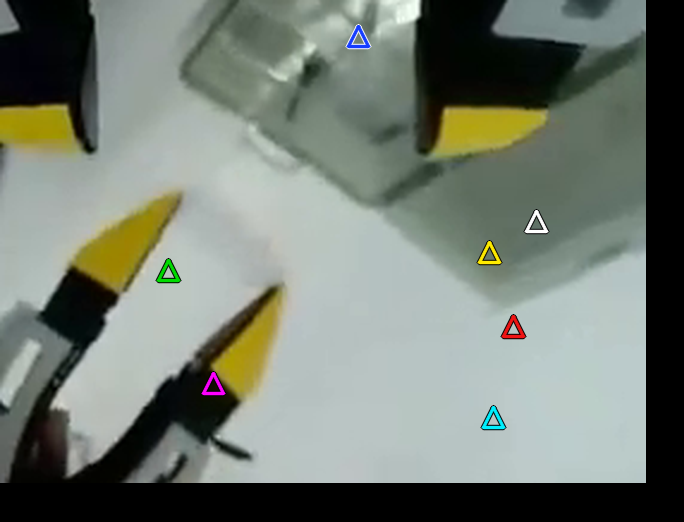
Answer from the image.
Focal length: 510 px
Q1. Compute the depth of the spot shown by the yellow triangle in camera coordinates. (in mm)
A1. 304

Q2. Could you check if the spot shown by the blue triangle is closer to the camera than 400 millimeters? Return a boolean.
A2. True

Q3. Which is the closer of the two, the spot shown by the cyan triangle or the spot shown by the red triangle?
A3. spot shown by the red triangle

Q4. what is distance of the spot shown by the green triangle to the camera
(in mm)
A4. 402

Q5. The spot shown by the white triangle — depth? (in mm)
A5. 285

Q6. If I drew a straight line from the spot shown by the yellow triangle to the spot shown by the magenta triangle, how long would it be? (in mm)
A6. 196

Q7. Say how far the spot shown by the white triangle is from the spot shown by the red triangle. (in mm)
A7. 124

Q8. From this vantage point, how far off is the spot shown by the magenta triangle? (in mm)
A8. 179

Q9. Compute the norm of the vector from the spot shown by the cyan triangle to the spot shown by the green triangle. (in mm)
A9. 356

